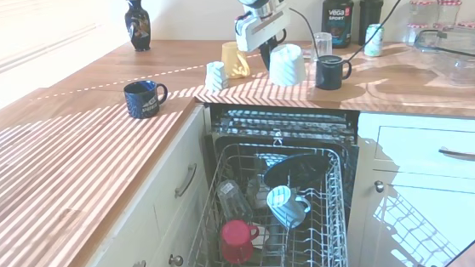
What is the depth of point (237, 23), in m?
0.89
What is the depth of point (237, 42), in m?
0.92
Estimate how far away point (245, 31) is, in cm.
88.9
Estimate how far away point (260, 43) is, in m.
0.96
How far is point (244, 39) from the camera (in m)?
0.89
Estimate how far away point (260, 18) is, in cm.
91.3
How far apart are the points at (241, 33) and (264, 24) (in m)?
0.09
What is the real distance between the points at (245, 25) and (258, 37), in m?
0.06
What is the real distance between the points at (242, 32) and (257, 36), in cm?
5.8
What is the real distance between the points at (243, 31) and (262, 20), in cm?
8.1
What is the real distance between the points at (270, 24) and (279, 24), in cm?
4.1
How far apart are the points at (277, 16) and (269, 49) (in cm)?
9.7
